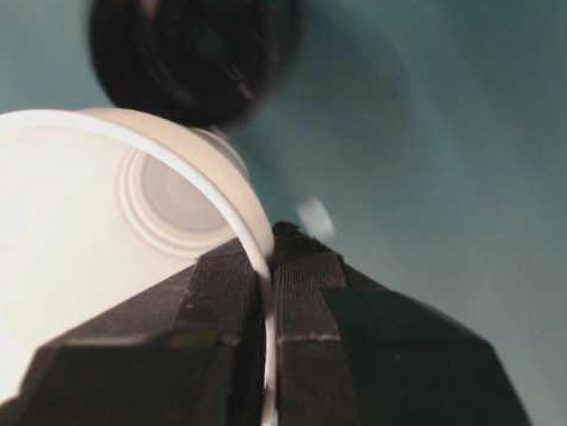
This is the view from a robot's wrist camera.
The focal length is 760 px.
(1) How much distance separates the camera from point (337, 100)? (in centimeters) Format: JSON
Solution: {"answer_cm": 33.5}
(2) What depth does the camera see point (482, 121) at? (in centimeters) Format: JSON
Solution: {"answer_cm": 32.5}
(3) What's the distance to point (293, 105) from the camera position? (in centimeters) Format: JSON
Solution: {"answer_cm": 34.0}
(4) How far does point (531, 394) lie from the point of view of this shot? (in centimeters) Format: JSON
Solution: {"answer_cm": 35.5}
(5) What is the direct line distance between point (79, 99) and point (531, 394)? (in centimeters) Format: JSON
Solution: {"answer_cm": 25.9}
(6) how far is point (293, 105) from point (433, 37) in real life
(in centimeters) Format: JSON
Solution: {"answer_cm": 6.8}
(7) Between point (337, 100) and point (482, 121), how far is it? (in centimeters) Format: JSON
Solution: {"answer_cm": 6.4}
